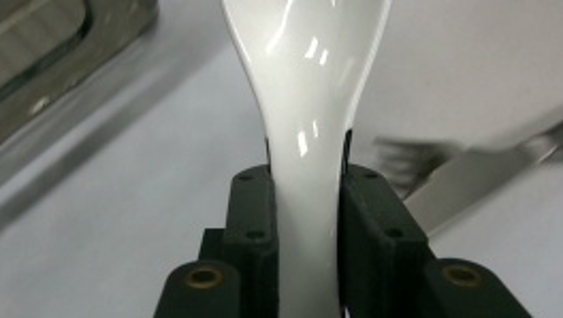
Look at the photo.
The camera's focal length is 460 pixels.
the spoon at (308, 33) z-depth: 8.4 centimetres
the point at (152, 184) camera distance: 17.5 centimetres
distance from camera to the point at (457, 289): 6.4 centimetres
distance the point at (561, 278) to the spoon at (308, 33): 18.5 centimetres
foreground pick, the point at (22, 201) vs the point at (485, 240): the point at (22, 201)
